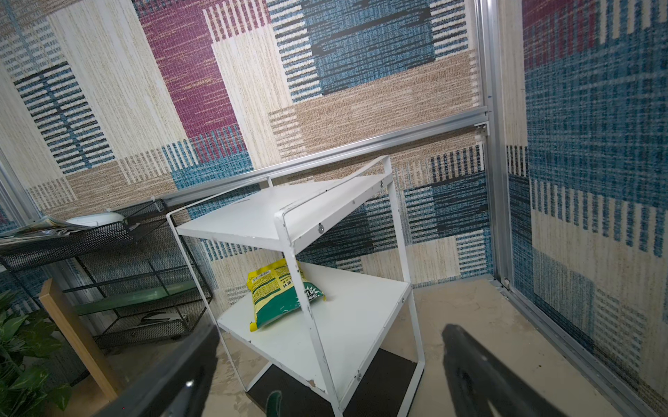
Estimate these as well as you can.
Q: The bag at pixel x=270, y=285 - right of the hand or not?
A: Nope.
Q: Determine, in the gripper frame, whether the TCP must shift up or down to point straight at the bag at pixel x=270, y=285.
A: Down.
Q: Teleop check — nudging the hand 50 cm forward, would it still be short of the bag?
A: Nope.
